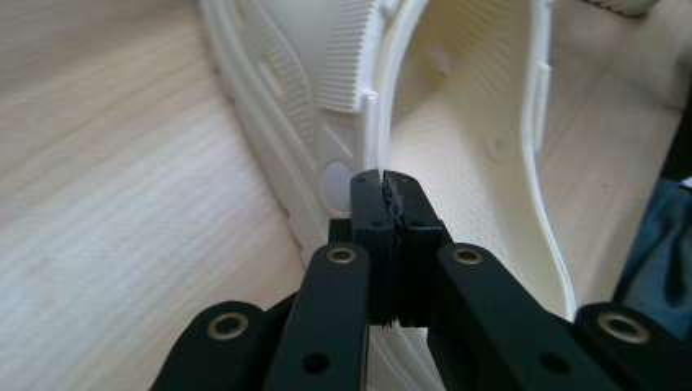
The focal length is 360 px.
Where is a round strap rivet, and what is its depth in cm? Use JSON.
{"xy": [338, 181], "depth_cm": 12.7}
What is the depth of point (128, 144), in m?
0.145
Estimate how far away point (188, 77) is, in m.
0.164
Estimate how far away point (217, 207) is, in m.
0.150
